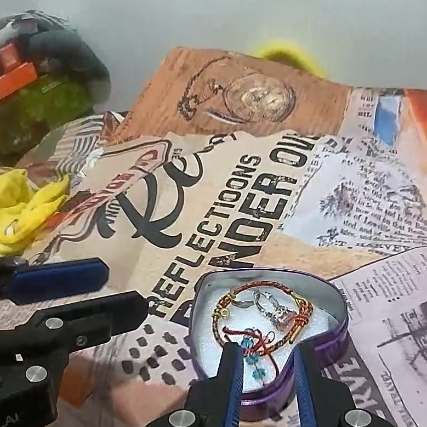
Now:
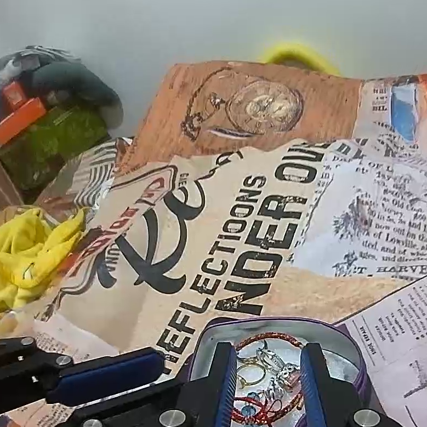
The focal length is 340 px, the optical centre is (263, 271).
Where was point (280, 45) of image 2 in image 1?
[276, 43]
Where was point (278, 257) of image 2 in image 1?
[269, 226]
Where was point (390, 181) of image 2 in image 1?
[371, 174]
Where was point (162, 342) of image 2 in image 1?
[157, 290]
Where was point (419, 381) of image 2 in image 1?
[390, 335]
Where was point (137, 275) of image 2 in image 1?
[135, 229]
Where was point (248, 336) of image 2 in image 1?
[244, 283]
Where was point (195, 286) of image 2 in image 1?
[190, 243]
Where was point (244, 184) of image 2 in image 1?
[240, 162]
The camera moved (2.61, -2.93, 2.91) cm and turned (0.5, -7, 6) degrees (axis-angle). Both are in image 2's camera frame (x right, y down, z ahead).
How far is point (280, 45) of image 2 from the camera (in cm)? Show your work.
Match in image 1: (276, 43)
Lens distortion: too large to triangulate
Estimated depth ≈ 112.2 cm
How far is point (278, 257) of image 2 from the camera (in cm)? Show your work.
Match in image 1: (269, 226)
Lens distortion: small
Corrected for the turn = (269, 226) rotated by (-0.5, 7, -6) degrees = (306, 226)
Disparity in y = 226 - 257 = -31 px
Pixels from centre = 226 - 271 = -45 px
Depth = (focal length * move down - pixels from centre * move ahead) / disparity = (340 * (-2.93) - (-45) * 2.91) / (-31) = (-996.2 - (-130.95)) / (-31) = -865.25 / (-31) = 27.9 cm
